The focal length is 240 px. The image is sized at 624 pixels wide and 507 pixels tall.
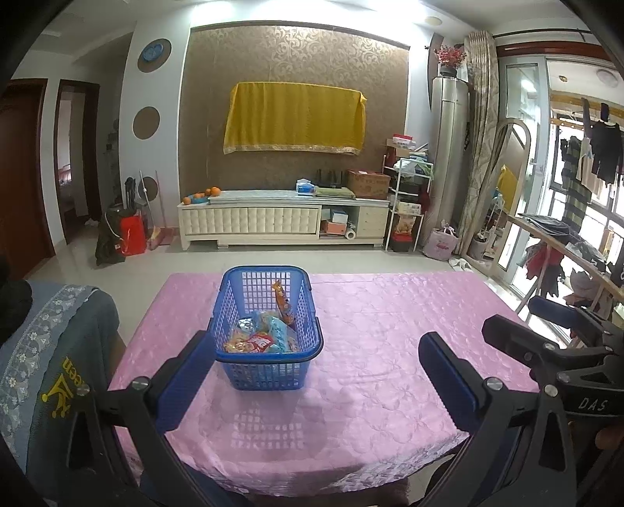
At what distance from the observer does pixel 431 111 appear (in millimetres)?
1683

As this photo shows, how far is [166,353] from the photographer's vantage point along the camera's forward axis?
0.411 metres

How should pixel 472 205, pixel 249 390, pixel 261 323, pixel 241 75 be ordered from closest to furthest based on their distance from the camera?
pixel 249 390 < pixel 261 323 < pixel 241 75 < pixel 472 205

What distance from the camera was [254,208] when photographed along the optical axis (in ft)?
5.457

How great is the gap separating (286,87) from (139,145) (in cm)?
134.1

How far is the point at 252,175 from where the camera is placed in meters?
1.859

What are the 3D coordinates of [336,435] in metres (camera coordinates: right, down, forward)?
(0.033, 0.290, 0.322)

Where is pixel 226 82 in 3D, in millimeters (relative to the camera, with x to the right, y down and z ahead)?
(-723, -1429, 1410)

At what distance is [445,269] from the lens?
1776mm

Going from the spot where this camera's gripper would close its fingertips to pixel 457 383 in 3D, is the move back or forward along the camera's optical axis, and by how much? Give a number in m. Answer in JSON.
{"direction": "back", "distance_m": 0.058}

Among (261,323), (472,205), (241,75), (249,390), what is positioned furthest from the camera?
(472,205)

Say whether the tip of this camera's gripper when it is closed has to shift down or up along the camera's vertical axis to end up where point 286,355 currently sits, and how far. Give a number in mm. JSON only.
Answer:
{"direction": "down", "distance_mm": 97}

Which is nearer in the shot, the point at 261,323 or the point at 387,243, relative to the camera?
the point at 261,323

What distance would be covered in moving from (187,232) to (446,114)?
2327mm

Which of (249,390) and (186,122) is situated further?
(186,122)

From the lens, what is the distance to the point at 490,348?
0.496 metres

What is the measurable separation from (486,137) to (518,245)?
0.982m

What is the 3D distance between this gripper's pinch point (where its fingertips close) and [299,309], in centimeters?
39.0

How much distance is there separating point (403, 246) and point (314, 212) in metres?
0.814

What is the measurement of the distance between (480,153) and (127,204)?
312.8 cm

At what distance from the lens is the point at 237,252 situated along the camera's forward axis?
172.9cm

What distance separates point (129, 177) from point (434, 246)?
9.054 ft

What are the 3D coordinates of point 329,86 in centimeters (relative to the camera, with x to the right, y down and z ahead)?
(10.4, -139.5, 153.1)

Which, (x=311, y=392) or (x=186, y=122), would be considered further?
(x=186, y=122)

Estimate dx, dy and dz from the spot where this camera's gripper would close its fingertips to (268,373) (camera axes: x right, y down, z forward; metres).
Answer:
(-0.076, 0.144, 0.217)

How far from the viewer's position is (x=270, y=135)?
1654 millimetres

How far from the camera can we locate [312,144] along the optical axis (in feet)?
5.737
